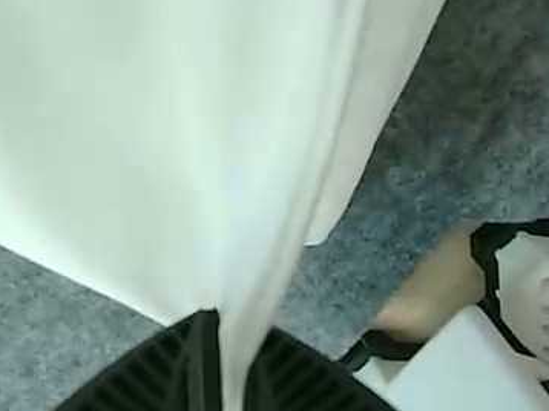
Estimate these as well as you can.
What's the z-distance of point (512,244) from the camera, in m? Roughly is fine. 0.18 meters.
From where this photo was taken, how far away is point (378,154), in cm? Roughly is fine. 16 centimeters.
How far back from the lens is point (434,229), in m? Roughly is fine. 0.18 meters.
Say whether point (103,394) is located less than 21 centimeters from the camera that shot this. Yes.
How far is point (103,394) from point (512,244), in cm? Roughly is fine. 12 centimeters.
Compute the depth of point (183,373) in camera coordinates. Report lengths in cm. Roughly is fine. 11 centimeters.
